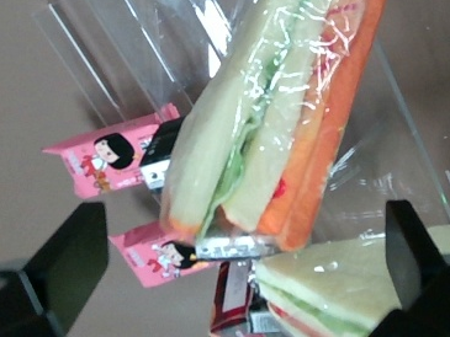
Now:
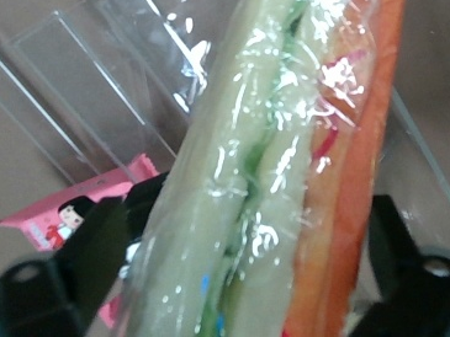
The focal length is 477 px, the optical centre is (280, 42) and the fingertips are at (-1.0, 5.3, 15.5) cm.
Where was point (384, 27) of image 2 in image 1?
out of view
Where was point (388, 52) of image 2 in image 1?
[375, 9]
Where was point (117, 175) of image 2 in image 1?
[146, 119]
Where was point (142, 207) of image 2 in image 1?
[170, 135]
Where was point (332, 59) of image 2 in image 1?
[334, 7]
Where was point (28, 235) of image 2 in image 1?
[66, 162]
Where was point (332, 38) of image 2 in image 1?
out of view
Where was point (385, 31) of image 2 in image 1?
out of view
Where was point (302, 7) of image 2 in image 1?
out of view
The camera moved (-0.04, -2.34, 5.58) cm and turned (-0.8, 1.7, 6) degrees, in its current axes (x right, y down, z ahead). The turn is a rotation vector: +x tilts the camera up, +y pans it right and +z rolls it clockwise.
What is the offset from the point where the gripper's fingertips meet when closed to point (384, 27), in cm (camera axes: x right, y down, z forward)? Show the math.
Same point in image 1: out of view, so can't triangulate
Depth: about 14.6 cm
Right of the camera = (x - centre x) * depth / focal length = (384 - 280) * 14.6 / 477 = 3.2 cm
Down from the camera = (y - centre y) * depth / focal length = (27 - 42) * 14.6 / 477 = -0.5 cm
From the fingertips = (right, down, depth) - fingertips = (3.2, -0.5, 14.6) - (-1.0, 5.3, 15.5) = (4.2, -5.8, -0.9) cm
Would the fingertips close on that exact spot? no
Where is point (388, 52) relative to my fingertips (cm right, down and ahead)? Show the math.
Same point in image 1: (375, 9)
Lens distortion: small
Corrected for the turn = (375, 9) rotated by (0.8, -1.7, -6) degrees = (356, -6)
Shift in y = -6 - 52 = -58 px
Pixels from centre = -6 - 42 = -48 px
Depth = (focal length * move down - pixels from centre * move ahead) / shift = (477 * (-2.34) - (-48) * 5.58) / (-58) = (-1116.18 - (-267.84)) / (-58) = -848.34 / (-58) = 14.6 cm
Right of the camera = (x - centre x) * depth / focal length = (388 - 280) * 14.6 / 477 = 3.3 cm
Down from the camera = (y - centre y) * depth / focal length = (52 - 42) * 14.6 / 477 = 0.3 cm
From the fingertips = (right, down, depth) - fingertips = (3.3, 0.3, 14.6) - (-1.0, 5.3, 15.5) = (4.3, -5.0, -0.9) cm
Would the fingertips close on that exact spot? no
